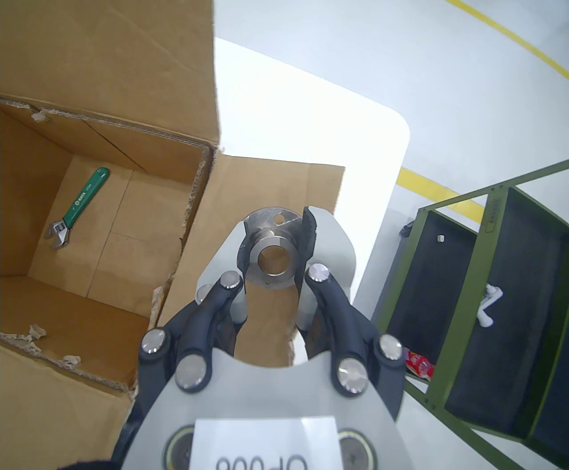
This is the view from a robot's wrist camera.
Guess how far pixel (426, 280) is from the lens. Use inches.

The z-distance from the camera to pixel (426, 280) is 33.5 inches.

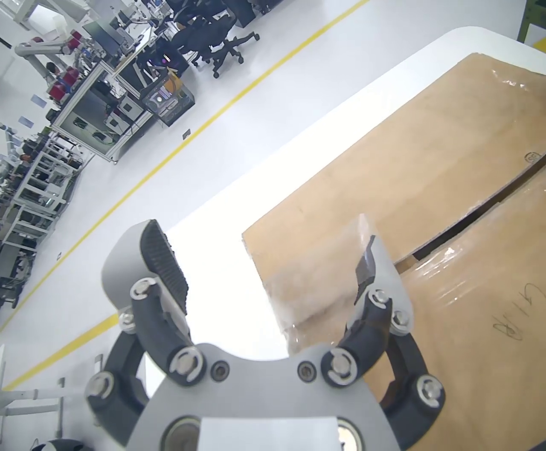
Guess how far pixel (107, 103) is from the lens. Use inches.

The z-distance from the camera to pixel (107, 103) is 103.3 inches.

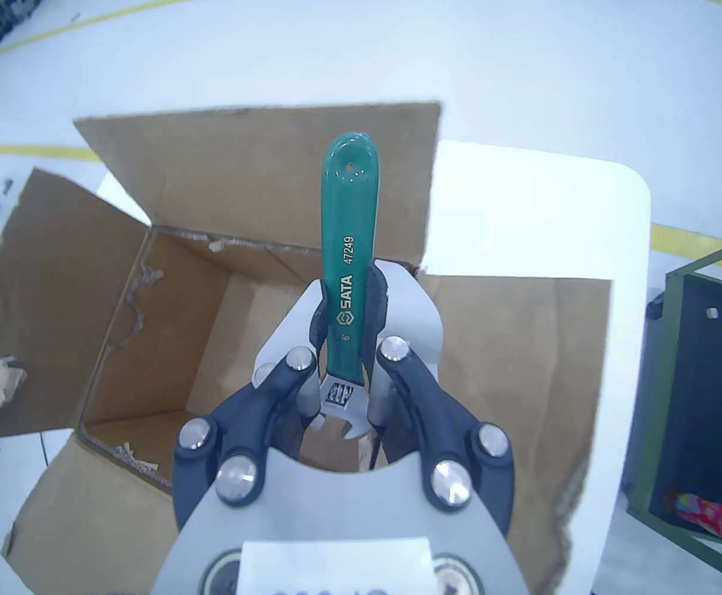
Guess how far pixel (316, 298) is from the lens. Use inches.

The z-distance from the camera to pixel (316, 298) is 4.5 inches.

